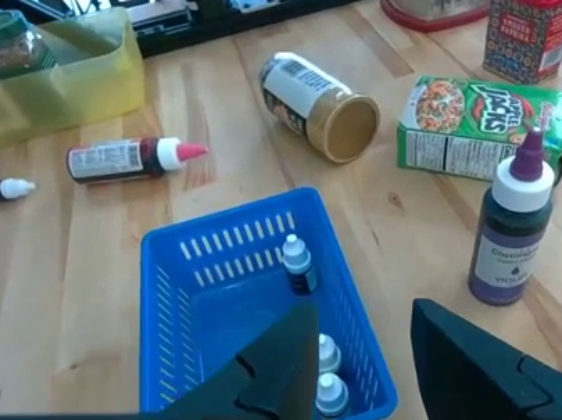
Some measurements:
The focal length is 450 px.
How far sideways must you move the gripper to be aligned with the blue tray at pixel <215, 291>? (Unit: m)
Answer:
Roughly 0.091m to the left.
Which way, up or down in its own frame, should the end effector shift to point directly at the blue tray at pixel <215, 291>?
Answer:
The gripper should go down.
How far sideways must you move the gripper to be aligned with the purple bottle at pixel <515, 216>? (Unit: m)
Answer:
Roughly 0.081m to the right.
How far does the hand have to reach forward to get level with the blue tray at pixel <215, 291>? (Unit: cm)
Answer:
Approx. 18.5cm.
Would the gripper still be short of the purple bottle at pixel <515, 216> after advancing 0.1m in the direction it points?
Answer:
Yes
